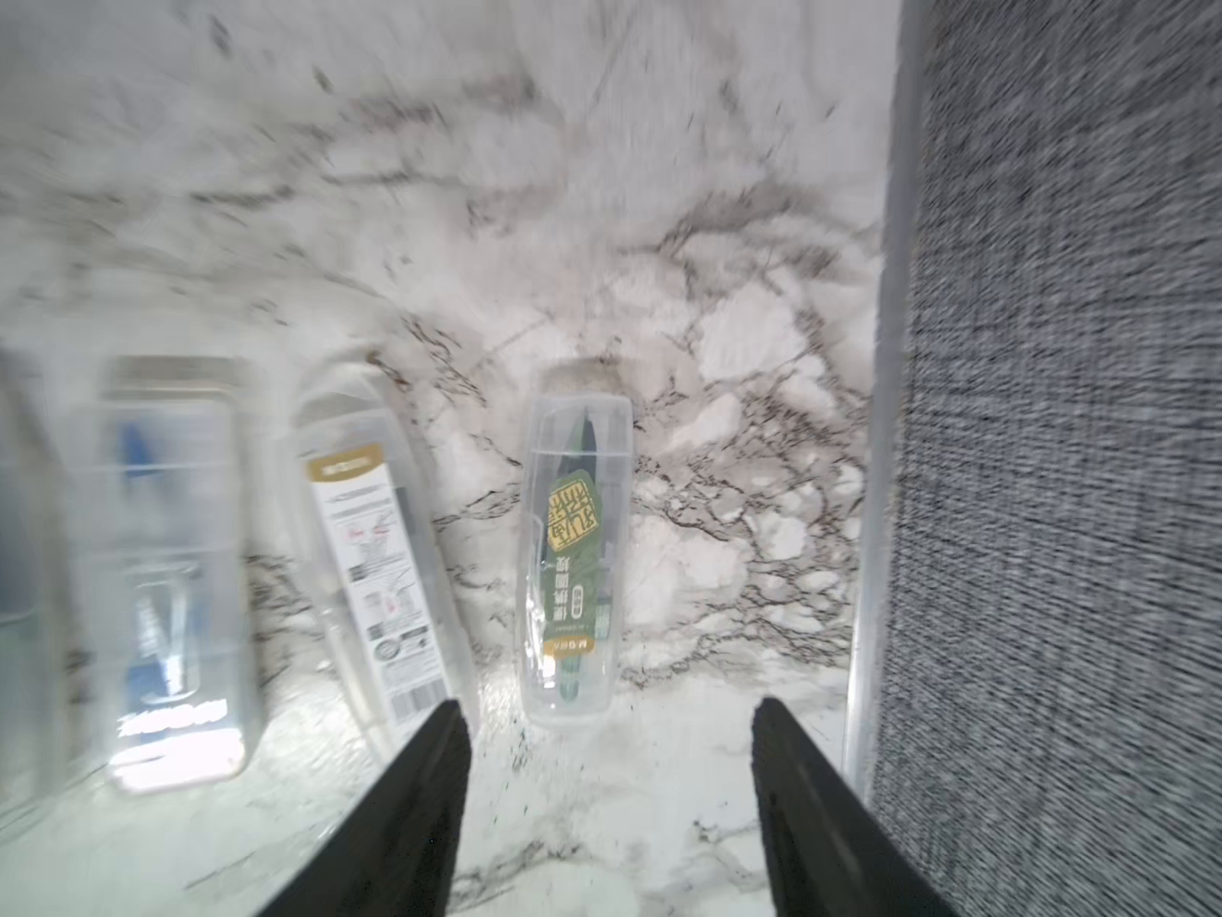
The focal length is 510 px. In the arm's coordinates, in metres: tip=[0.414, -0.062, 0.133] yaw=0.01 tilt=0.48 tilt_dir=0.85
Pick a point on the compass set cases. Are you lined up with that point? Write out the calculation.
Compass set cases: pixel (580, 555)
Spot straight below the gripper: (518, 545)
Offset right in the image: about 0.026 m
Offset up in the image: about -0.005 m
Image right, in the arm's axes = (cos(yaw), sin(yaw)) = (cos(0.01), sin(0.01)) = (1.000, 0.010)
Image up, in the arm's axes = (-sin(yaw), cos(yaw)) = (-0.010, 1.000)
Move = offset right * image right + offset up * image up = 0.026 * (1.000, 0.010) + (-0.005) * (-0.010, 1.000) = (0.026, -0.005) m
New position = tip + move = (0.414, -0.062) + (0.026, -0.005) = (0.440, -0.067) m
Length of the move = sqrt(0.026^2 + (-0.005)^2) = 0.026 m
Lined up (within 0.02 m)? 0.026 >= 0.02, so no
